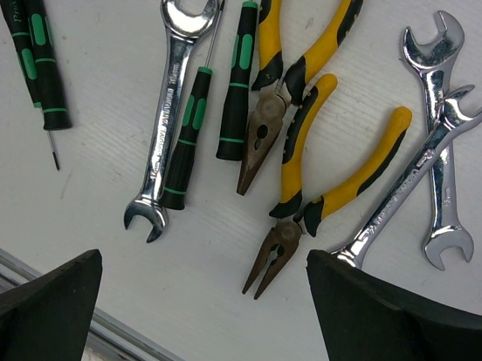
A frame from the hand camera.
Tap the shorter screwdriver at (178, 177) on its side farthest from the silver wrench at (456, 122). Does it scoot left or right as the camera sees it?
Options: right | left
right
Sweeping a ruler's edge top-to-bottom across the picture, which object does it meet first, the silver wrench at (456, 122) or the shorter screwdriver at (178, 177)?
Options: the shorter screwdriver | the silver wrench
the silver wrench
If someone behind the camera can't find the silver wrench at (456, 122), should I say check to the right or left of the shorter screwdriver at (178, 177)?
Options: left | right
right
